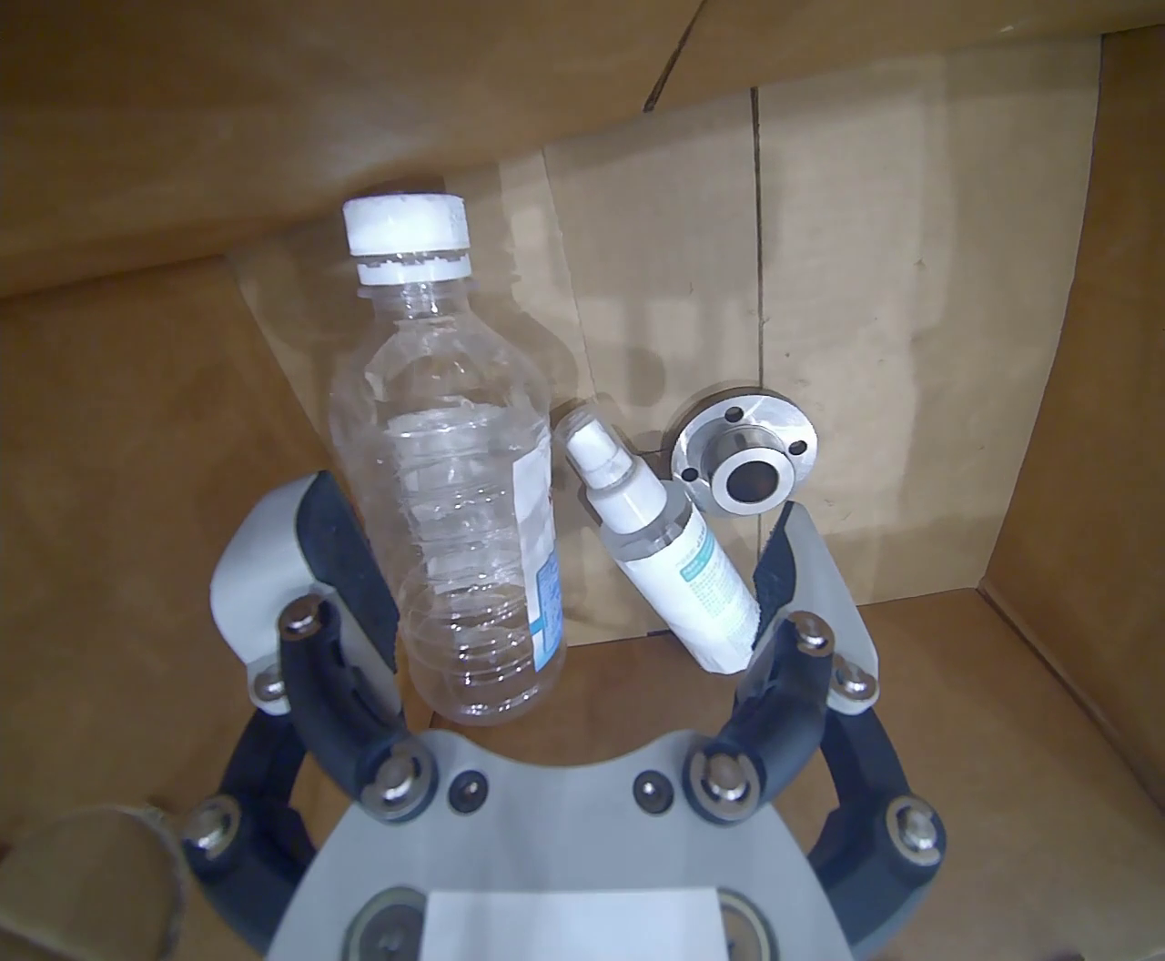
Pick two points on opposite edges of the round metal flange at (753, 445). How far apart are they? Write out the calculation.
True size ≈ 5.1 cm
Opposite edges: (690, 496), (799, 410)
Size in pixels = sqrt((799 - 690)^2 + (496 - 410)^2) = 139 px
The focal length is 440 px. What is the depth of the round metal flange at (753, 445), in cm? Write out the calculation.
Depth = focal length * true size / size in pixels = 440 * 5.1 / 139 = 16.1 cm
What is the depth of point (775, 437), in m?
0.162
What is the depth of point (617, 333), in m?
0.153
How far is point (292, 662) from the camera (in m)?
0.074
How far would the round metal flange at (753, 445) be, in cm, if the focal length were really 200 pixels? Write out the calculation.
Depth = focal length * true size / size in pixels = 200 * 5.1 / 139 = 7.3 cm
